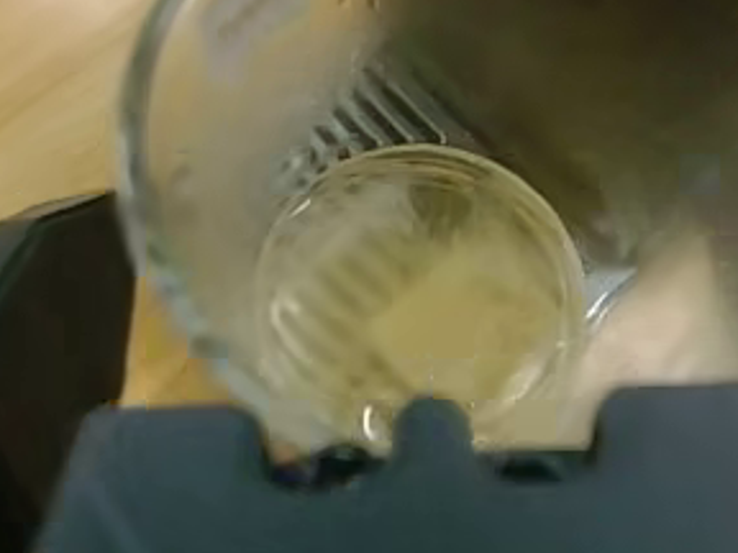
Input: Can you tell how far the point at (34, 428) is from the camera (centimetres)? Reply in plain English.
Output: 9.1 cm, roughly.
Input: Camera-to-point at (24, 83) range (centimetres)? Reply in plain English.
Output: That's 19.0 cm.
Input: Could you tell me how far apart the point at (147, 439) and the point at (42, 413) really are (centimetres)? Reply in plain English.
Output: Around 4.3 cm.
